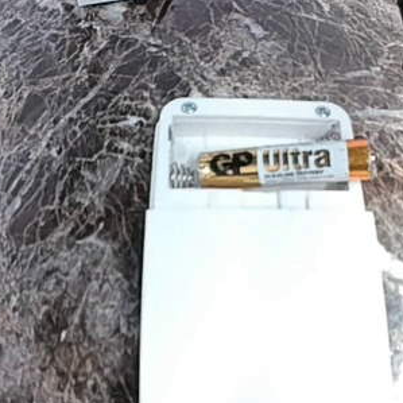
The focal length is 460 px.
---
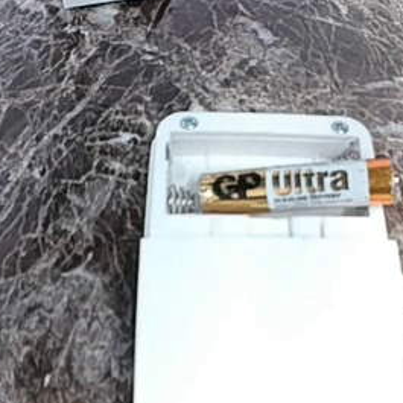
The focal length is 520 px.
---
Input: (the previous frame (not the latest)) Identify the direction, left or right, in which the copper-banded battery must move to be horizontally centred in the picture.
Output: left
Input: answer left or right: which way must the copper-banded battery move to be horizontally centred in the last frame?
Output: left
